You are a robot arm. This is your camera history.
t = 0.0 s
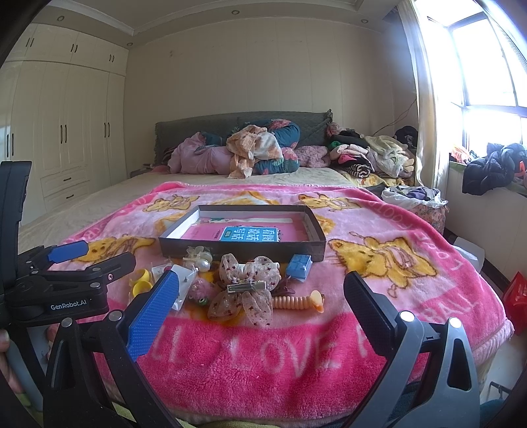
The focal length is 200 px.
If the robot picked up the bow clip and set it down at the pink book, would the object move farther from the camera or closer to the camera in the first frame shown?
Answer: Farther
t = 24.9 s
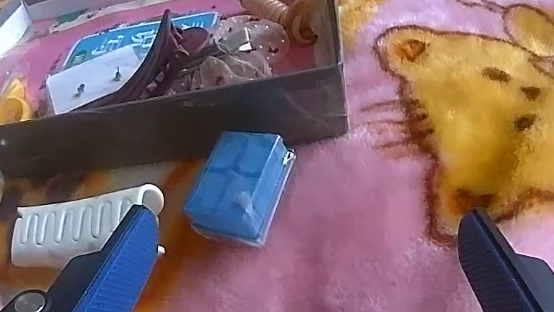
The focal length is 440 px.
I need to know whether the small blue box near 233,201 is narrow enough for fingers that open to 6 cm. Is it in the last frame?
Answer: Yes
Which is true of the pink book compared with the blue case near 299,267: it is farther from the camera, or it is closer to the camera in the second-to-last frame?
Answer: Farther
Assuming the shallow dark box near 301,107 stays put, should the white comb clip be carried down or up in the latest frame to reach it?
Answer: Up
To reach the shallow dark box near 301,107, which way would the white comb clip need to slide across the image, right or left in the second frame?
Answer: Right
